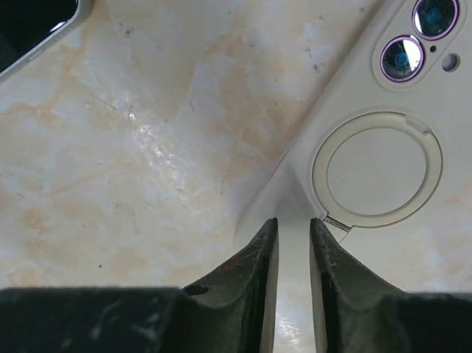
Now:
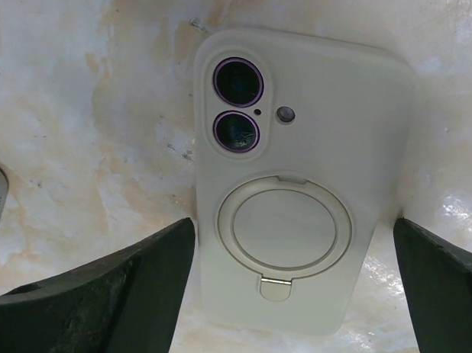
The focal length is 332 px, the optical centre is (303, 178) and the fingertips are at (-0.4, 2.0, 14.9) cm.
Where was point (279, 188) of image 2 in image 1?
[402, 129]
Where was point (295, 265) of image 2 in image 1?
[362, 213]
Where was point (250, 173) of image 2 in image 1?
[386, 104]
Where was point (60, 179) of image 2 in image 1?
[160, 36]
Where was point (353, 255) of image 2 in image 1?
[417, 218]
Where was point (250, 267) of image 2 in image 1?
[322, 203]
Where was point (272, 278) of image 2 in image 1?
[335, 220]
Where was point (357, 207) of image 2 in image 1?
[446, 174]
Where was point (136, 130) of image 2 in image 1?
[286, 19]
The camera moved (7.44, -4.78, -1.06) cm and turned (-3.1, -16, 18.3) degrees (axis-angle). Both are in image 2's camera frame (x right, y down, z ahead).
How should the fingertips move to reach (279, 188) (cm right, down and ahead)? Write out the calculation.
Match in image 1: (402, 129)
Lens distortion: small
Corrected for the turn = (402, 129) rotated by (3.1, 16, -18.3) degrees = (488, 54)
Shift in x = 488 − 279 = 209 px
Pixels from centre = 488 − 303 = 185 px
Depth = (focal length × move right − pixels from centre × move ahead) ÷ shift = (332 × 7.44 − 185 × (-1.06)) ÷ 209 = (2470.08 − (-196.1)) ÷ 209 = 2666.18 ÷ 209 = 12.8 cm
Right of the camera = (x − centre x) × depth ÷ focal length = (279 − 303) × 12.8 ÷ 332 = -0.9 cm
Down from the camera = (y − centre y) × depth ÷ focal length = (188 − 178) × 12.8 ÷ 332 = 0.4 cm
Offset = (right, down, depth) − fingertips = (-0.9, 0.4, 12.8) − (-0.4, 2.0, 14.9) = (-0.5, -1.6, -2.1) cm
Between the fingers? no
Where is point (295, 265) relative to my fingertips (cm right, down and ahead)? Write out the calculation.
Match in image 1: (362, 213)
Lens distortion: small
Corrected for the turn = (362, 213) rotated by (3.1, 16, -18.3) degrees = (470, 160)
Shift in x = 470 − 295 = 175 px
Pixels from centre = 470 − 303 = 167 px
Depth = (focal length × move right − pixels from centre × move ahead) ÷ shift = (332 × 7.44 − 167 × (-1.06)) ÷ 175 = (2470.08 − (-177.02)) ÷ 175 = 2647.1 ÷ 175 = 15.1 cm
Right of the camera = (x − centre x) × depth ÷ focal length = (295 − 303) × 15.1 ÷ 332 = -0.4 cm
Down from the camera = (y − centre y) × depth ÷ focal length = (265 − 178) × 15.1 ÷ 332 = 4.0 cm
Offset = (right, down, depth) − fingertips = (-0.4, 4.0, 15.1) − (-0.4, 2.0, 14.9) = (0.0, 2.0, 0.2) cm
Between the fingers? maybe
